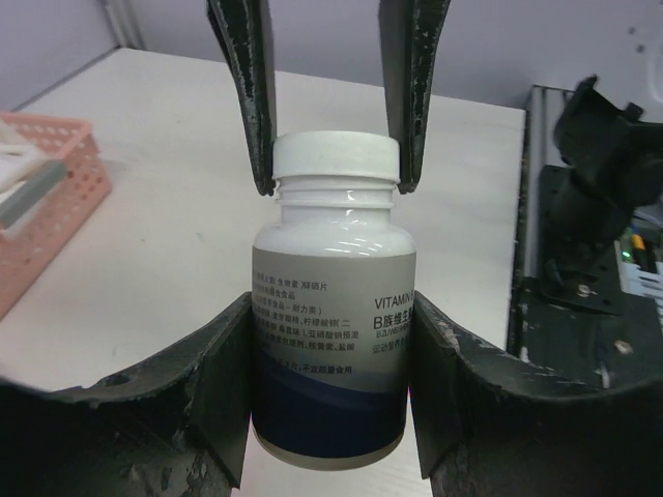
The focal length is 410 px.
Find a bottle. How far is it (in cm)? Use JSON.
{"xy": [333, 299], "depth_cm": 10.2}
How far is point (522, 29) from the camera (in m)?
0.56
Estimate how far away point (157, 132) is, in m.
0.54
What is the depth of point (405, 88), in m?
0.11
